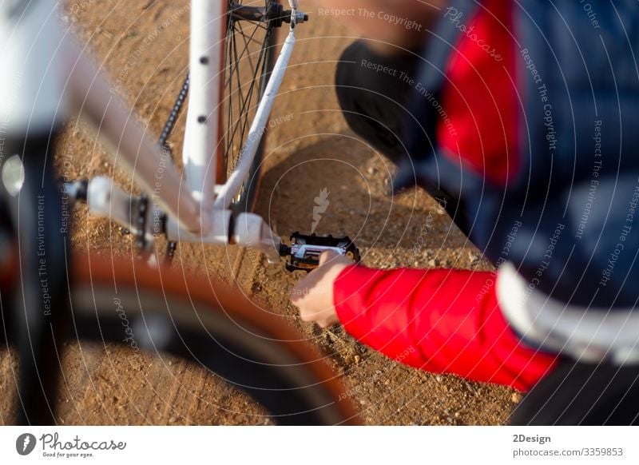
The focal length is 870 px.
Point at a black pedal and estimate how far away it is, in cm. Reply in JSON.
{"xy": [313, 249], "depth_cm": 118.0}
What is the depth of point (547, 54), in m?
0.923
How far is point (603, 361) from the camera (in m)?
1.033
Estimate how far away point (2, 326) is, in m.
1.047
